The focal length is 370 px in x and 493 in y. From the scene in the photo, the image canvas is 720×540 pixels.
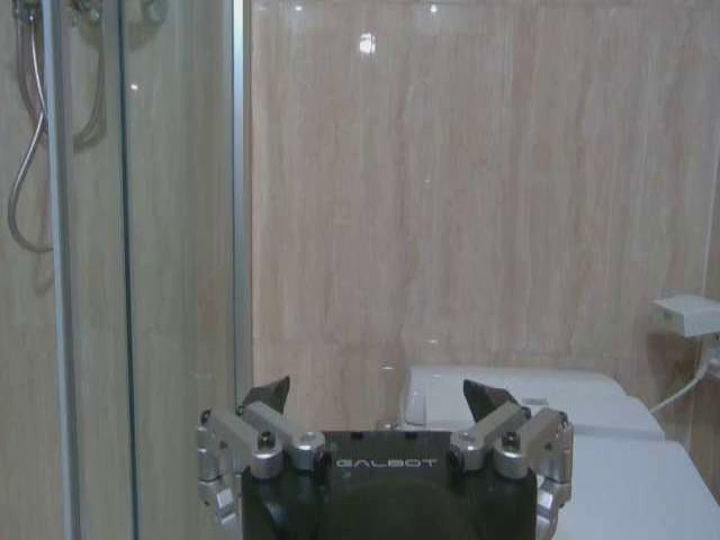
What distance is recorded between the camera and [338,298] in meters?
0.773

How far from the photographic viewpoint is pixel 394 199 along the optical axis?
77.1 centimetres

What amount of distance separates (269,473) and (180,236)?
0.528 metres

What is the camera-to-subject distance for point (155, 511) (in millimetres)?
559

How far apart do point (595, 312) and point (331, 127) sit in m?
0.627

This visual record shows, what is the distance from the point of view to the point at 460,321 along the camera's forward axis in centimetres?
76.2

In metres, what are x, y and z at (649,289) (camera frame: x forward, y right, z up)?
(0.744, 0.595, -0.021)

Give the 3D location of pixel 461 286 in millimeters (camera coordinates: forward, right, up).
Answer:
(764, 208, -16)

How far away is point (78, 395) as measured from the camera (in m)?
0.385

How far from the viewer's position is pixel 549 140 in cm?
75.8

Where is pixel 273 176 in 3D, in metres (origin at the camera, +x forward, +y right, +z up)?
(0.784, -0.191, 0.162)

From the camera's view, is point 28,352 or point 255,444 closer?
point 255,444

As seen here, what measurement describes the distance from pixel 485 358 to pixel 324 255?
375 mm

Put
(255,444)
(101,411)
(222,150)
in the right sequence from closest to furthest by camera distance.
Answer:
1. (255,444)
2. (101,411)
3. (222,150)

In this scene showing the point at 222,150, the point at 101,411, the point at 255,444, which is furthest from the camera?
the point at 222,150

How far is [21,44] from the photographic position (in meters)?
0.756

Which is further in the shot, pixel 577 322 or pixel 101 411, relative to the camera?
pixel 577 322

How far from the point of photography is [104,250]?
0.406 metres

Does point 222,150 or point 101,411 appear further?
point 222,150

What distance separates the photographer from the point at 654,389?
0.740 meters

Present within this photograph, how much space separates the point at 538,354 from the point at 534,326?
1.75 inches

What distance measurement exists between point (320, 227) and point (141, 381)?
1.316ft

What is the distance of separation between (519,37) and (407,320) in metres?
0.504
